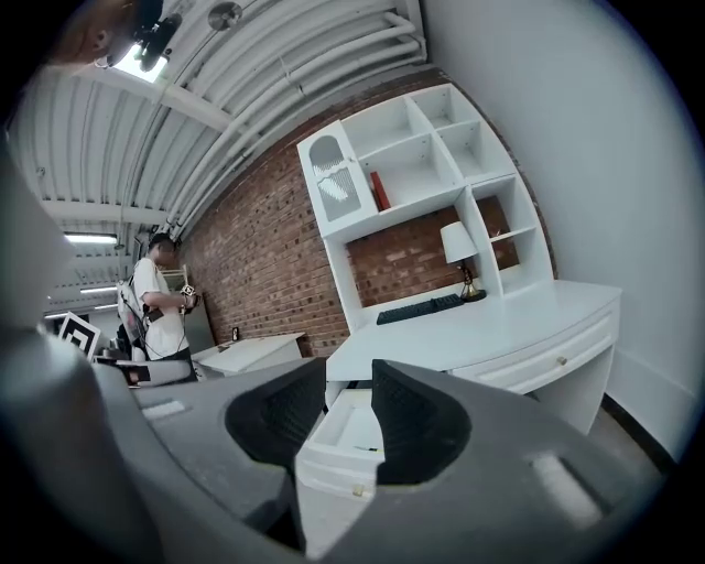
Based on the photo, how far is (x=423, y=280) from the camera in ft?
3.117

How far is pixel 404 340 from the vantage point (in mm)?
550

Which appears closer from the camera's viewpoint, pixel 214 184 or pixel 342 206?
pixel 342 206

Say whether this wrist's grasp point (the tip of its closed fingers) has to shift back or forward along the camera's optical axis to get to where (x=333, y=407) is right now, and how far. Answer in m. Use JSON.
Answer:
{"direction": "forward", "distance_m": 0.350}

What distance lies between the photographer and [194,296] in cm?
102.8

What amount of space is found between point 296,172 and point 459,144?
1.189 meters

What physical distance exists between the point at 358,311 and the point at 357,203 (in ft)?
1.905

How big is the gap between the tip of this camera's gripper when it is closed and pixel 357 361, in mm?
443

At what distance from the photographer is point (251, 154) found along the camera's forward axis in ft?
4.324

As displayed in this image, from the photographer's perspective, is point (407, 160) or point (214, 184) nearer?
point (407, 160)

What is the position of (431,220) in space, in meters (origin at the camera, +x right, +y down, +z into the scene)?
(0.484, -0.359, 0.902)

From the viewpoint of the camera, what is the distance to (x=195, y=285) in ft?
6.589

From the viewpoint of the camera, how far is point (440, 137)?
0.582 m

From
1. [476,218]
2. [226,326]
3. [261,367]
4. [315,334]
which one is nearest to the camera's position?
[476,218]

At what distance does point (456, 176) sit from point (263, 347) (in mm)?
1493

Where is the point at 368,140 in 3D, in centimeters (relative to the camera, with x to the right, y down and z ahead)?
(12.1, -91.0, 88.5)

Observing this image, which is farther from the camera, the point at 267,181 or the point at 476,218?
the point at 267,181

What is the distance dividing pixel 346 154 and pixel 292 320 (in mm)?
1222

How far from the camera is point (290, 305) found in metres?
1.319

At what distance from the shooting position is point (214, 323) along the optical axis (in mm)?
1840

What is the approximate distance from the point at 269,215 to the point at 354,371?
1422 mm

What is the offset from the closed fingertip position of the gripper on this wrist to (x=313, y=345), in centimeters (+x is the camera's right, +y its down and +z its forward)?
(-28.4, 46.0, 116.2)

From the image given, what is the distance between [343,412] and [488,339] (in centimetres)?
50.2

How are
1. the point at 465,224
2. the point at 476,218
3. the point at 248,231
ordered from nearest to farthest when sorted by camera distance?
the point at 476,218
the point at 465,224
the point at 248,231

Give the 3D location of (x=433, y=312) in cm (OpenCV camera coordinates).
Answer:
(40.1, 14.9, 74.3)

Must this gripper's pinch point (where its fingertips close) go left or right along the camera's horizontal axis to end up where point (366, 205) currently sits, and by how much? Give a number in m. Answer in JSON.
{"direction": "right", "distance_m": 0.082}

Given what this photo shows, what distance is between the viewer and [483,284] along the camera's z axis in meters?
0.711
